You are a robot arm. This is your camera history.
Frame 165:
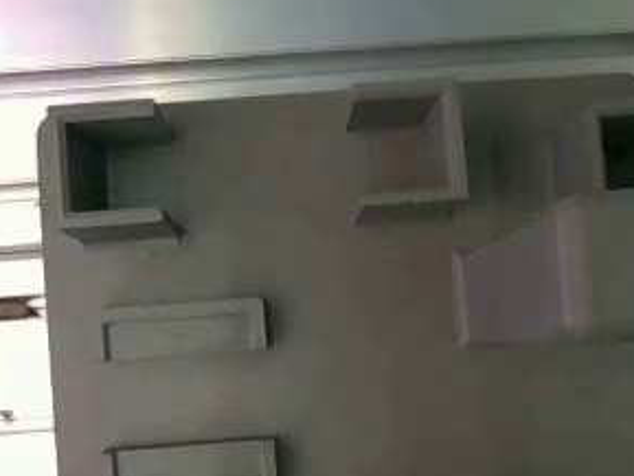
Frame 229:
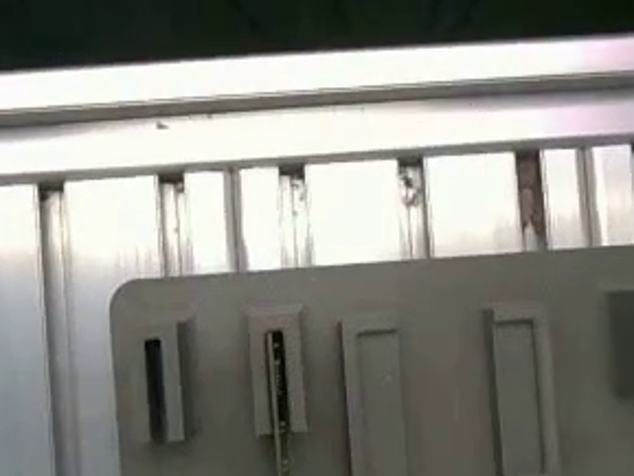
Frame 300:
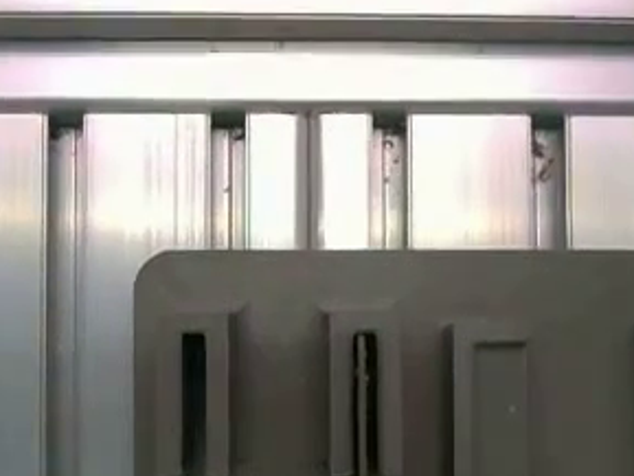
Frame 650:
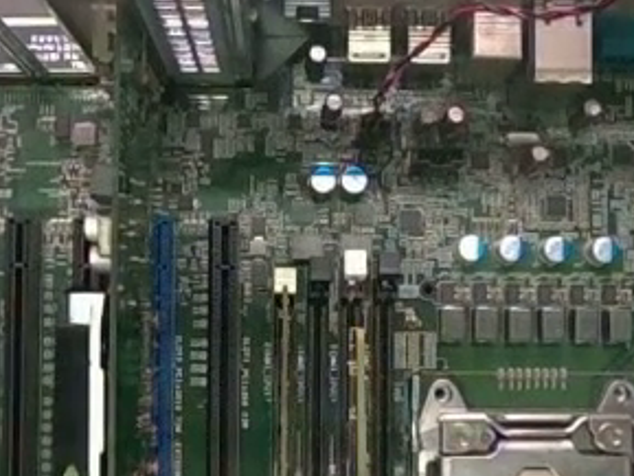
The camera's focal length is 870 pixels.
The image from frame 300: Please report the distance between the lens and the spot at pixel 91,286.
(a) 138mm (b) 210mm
b

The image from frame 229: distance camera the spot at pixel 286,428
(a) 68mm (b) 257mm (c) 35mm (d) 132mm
b

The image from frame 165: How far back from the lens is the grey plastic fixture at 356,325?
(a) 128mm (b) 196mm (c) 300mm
c

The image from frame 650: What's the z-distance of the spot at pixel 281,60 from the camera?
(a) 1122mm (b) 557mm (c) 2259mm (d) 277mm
d

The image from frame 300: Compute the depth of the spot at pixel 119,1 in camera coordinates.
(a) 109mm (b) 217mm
b

